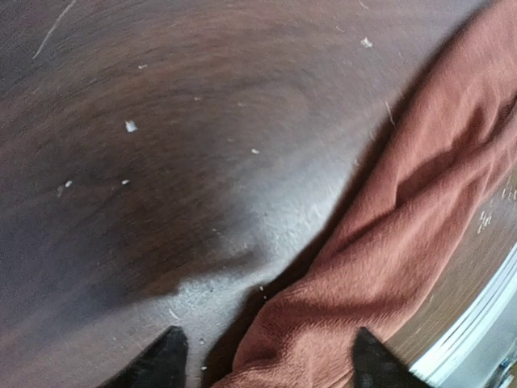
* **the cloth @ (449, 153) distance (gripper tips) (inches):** 6
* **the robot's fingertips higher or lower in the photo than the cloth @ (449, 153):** lower
